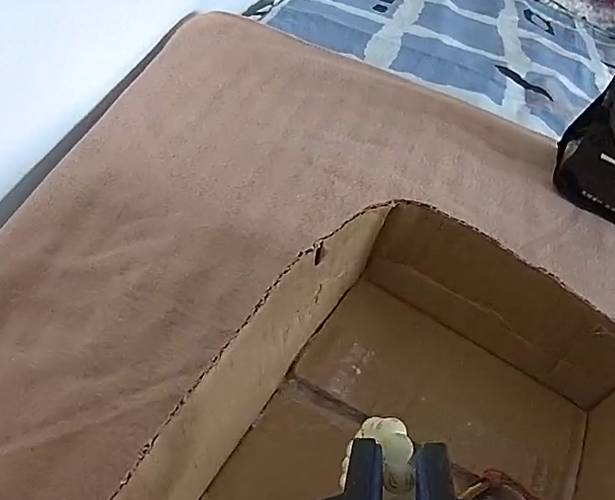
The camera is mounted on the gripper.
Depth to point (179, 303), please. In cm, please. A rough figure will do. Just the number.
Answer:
28
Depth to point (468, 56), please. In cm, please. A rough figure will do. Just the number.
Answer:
61
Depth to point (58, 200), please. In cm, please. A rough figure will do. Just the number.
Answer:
31
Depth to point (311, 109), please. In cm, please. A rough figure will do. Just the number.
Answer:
43
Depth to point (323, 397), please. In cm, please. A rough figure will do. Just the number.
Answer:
26
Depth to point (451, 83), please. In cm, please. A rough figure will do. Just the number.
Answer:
55
